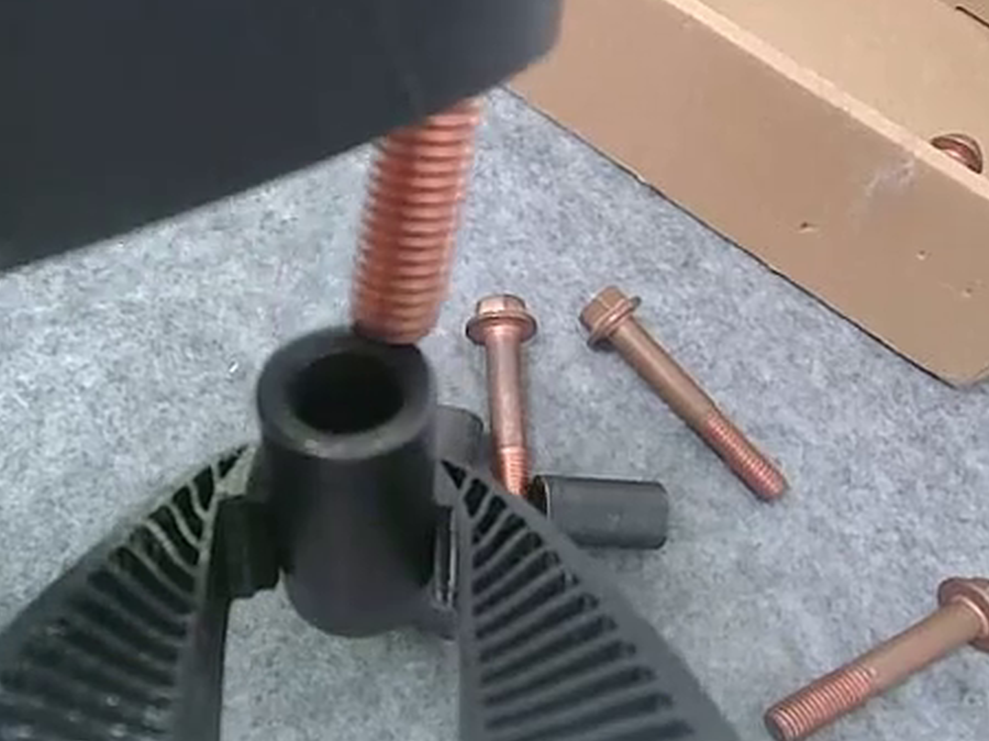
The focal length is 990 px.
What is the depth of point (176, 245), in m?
0.298
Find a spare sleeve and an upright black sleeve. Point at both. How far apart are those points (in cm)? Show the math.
Spare sleeve: pixel (605, 509), depth ≈ 25.8 cm
Upright black sleeve: pixel (346, 471), depth ≈ 9.6 cm
Gap in the image plane ≈ 6.9 cm
Depth gap = 25.8 - 9.6 = 16.2 cm
Total distance = √(gap in the image plane² + depth gap²) = √(6.9² + 16.2²) = 17.6 cm
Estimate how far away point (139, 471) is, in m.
0.260
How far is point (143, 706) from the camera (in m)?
0.084
